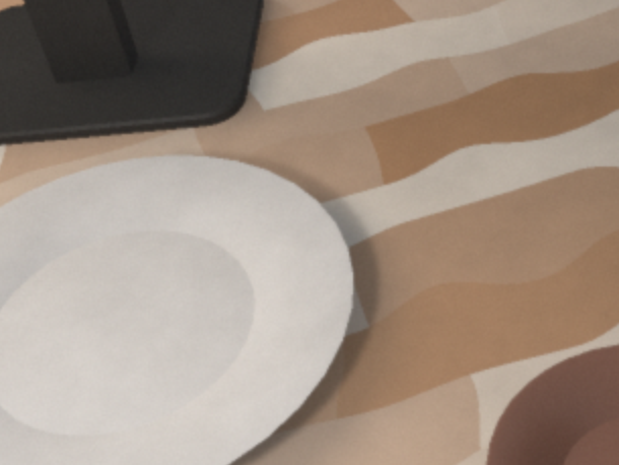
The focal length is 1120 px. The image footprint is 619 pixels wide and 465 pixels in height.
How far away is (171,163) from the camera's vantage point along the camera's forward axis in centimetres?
69.2

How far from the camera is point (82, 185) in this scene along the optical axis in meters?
0.69

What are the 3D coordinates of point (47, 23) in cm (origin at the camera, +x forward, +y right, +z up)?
(75.9, -17.4, 13.8)

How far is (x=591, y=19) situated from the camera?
2.486 ft

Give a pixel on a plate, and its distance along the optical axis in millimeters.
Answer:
(112, 336), 605 millimeters

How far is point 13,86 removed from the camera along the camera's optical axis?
79.8 cm

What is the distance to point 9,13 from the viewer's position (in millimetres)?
877

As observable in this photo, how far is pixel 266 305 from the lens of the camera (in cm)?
59.9

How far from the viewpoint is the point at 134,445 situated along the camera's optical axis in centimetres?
53.9

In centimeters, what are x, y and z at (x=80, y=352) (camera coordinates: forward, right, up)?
(60.0, -12.3, -6.5)

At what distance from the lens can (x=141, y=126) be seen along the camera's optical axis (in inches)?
29.22
